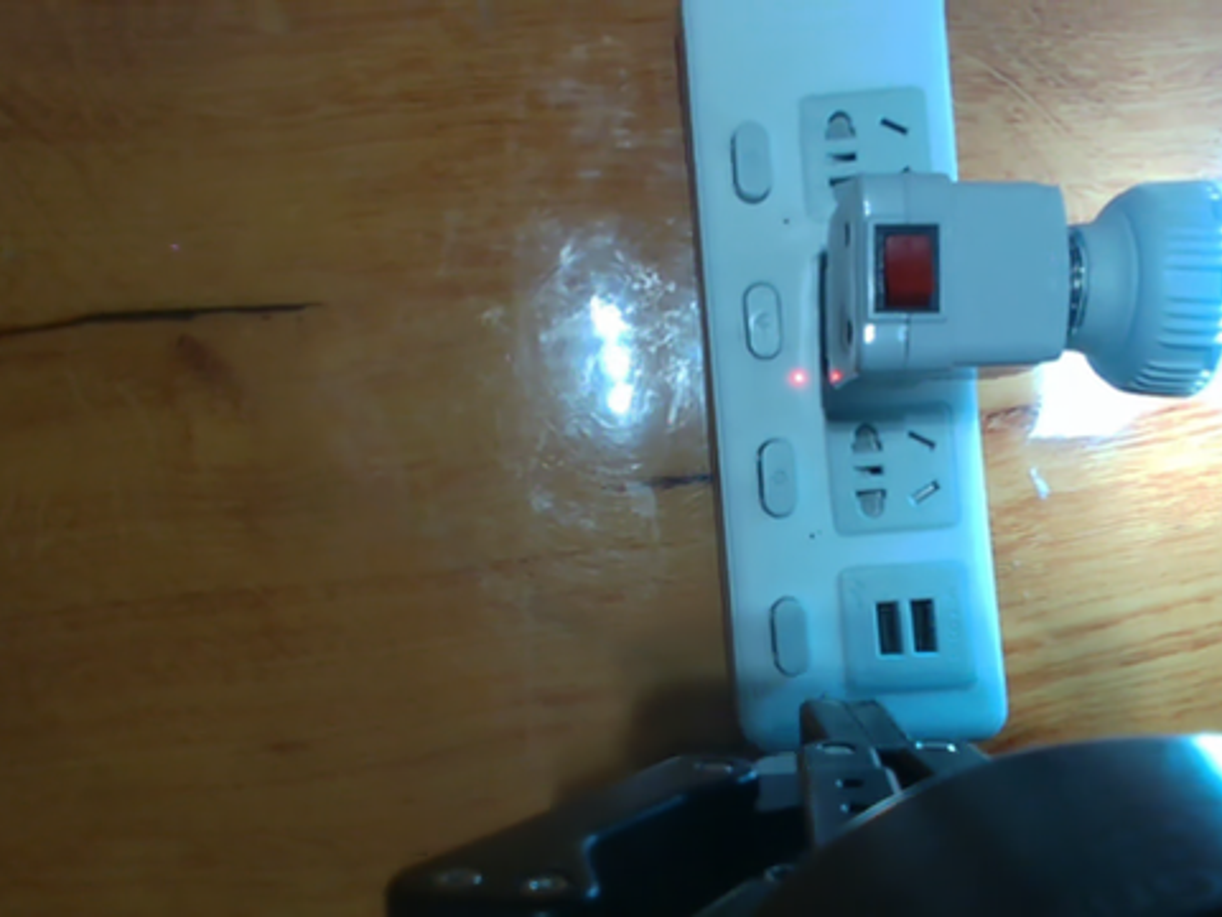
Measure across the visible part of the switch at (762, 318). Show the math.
True size ≈ 2.0 cm
Endpoints: (762, 284), (762, 357)
Apparent size = 357 − 284 = 73 px
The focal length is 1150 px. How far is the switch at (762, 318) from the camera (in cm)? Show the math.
Depth = focal length × true size ÷ apparent size = 1150 × 2.0 ÷ 73 = 31.5 cm
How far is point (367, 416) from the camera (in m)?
0.337
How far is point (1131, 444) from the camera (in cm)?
33.5
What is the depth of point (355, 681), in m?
0.334
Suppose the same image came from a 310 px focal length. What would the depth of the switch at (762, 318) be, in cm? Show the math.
Depth = focal length × true size ÷ apparent size = 310 × 2.0 ÷ 73 = 8.5 cm
